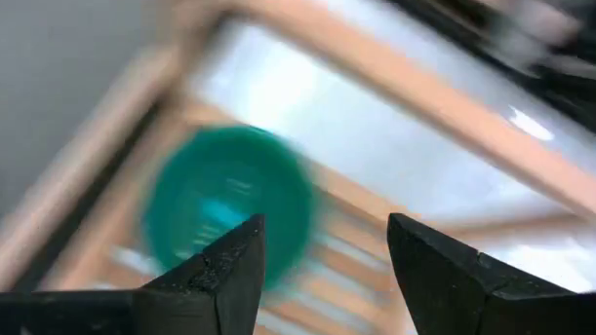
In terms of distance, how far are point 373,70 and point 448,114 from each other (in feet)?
0.149

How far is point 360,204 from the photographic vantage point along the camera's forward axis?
0.272 meters

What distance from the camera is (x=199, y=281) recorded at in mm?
61

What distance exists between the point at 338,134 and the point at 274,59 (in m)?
0.093

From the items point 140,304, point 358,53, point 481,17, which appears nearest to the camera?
point 140,304

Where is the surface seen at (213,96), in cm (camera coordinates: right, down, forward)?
(-7.2, -6.0, 27.1)

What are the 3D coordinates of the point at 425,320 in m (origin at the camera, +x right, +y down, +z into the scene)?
(0.033, 0.040, 0.081)

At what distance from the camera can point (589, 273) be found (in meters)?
0.337

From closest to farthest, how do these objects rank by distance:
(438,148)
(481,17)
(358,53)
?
(358,53) → (438,148) → (481,17)

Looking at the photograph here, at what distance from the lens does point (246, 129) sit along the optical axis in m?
0.219

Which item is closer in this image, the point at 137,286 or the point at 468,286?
the point at 468,286

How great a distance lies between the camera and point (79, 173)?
0.218 metres

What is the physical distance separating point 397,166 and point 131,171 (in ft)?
0.753

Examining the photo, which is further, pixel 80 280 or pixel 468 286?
pixel 80 280

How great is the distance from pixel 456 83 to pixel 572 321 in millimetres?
365

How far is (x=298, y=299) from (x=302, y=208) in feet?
0.246

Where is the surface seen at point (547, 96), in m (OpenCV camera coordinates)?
(0.315, -0.089, 0.394)

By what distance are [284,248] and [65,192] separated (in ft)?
0.506

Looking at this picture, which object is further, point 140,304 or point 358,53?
point 358,53

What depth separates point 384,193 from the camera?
291 mm

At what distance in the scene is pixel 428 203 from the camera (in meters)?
0.303

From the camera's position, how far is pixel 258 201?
227 mm

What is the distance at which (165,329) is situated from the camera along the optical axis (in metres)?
0.041
